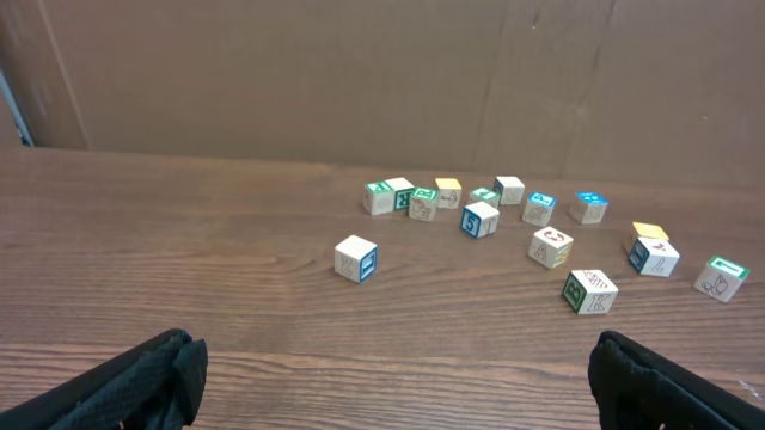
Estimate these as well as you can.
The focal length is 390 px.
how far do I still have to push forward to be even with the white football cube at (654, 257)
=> 27.2 centimetres.
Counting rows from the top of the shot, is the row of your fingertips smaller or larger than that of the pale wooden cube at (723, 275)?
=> Larger.
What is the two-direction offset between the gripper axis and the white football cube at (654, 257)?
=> Right 28.3 centimetres / down 14.4 centimetres.
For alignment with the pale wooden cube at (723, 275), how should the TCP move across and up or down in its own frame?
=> Right 33.5 centimetres / down 14.7 centimetres.
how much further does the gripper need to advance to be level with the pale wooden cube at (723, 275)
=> 24.4 centimetres.
